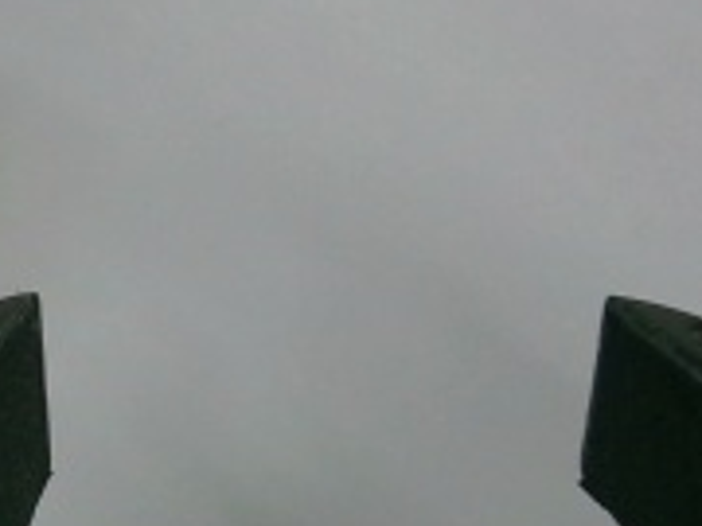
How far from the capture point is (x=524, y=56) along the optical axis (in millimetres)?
245

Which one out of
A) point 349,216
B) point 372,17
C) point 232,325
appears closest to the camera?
point 232,325

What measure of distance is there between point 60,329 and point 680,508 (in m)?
0.117

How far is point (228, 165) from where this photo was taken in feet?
0.646

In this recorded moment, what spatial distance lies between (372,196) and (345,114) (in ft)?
0.087

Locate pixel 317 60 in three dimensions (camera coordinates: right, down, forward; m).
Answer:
(-0.009, -0.053, 0.226)

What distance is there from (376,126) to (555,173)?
0.046 m

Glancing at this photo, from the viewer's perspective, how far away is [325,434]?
16.2cm

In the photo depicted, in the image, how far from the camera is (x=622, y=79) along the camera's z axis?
248mm

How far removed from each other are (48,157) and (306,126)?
62mm

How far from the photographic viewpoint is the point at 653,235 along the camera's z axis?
0.702ft

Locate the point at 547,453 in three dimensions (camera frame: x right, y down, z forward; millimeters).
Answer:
(38, 38, 171)

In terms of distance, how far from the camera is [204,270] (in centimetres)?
17.8

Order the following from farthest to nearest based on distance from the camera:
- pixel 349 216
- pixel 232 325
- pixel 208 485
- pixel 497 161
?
pixel 497 161 → pixel 349 216 → pixel 232 325 → pixel 208 485

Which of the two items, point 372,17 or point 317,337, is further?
point 372,17

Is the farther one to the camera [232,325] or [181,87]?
[181,87]

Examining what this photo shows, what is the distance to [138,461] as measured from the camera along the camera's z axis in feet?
0.490

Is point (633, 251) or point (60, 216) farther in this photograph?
point (633, 251)

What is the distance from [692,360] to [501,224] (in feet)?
0.389

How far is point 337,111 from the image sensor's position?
216 millimetres

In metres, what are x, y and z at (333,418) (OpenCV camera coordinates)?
(-0.004, 0.030, 0.164)

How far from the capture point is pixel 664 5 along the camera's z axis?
10.81 inches

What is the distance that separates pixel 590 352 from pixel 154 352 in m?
0.093
